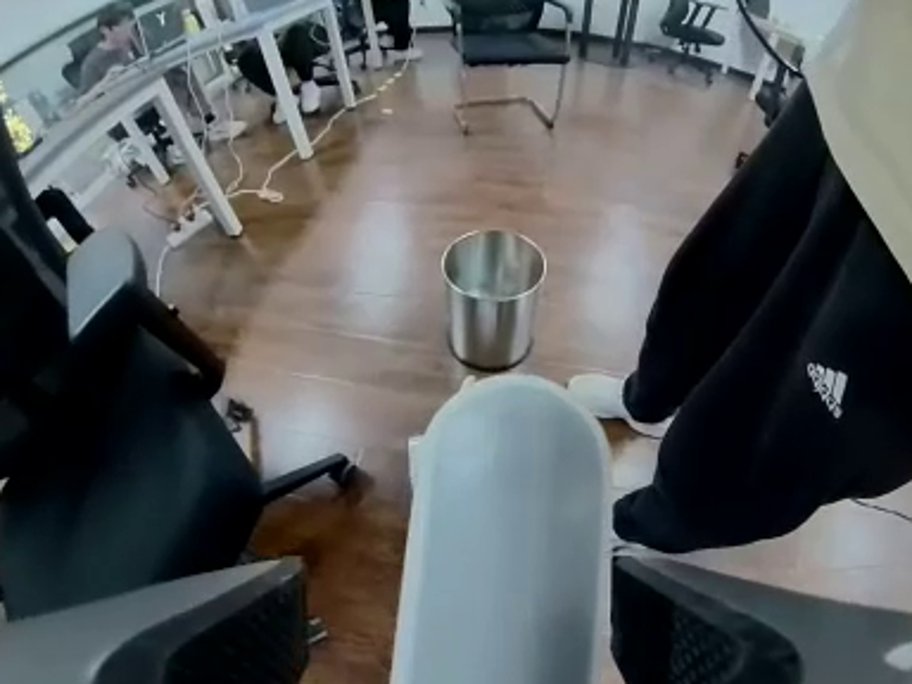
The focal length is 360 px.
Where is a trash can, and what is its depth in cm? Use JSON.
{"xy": [495, 271], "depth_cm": 93.8}
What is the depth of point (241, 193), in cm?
152.0
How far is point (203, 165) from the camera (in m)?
1.052
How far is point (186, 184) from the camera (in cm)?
167.0
